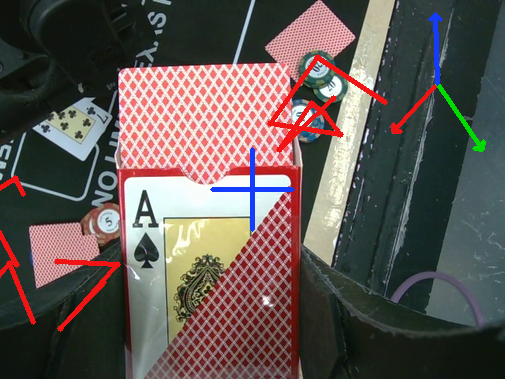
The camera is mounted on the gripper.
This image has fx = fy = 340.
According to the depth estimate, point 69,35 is 5.7 inches from the camera.
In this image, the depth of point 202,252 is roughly 4.6 inches.
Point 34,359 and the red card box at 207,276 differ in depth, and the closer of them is point 34,359.
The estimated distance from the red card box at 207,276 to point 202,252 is 0.3 inches.
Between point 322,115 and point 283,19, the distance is 4.9 inches.
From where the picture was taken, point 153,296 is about 4.6 inches away.
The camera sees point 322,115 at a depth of 15.2 inches.
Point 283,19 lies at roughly 15.7 inches from the camera.
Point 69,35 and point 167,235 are 4.1 inches apart.
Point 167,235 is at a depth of 4.6 inches.
